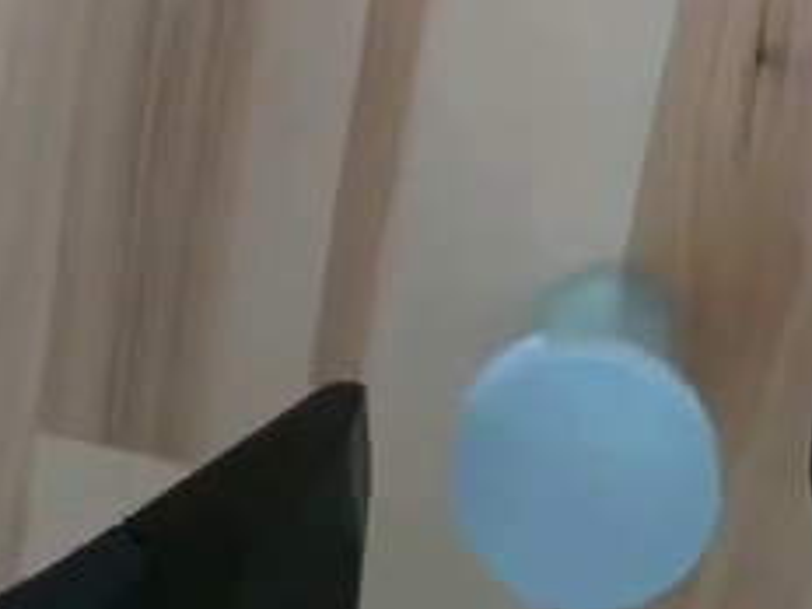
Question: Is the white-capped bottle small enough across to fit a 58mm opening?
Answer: yes

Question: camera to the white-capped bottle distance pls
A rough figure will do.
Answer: 107mm

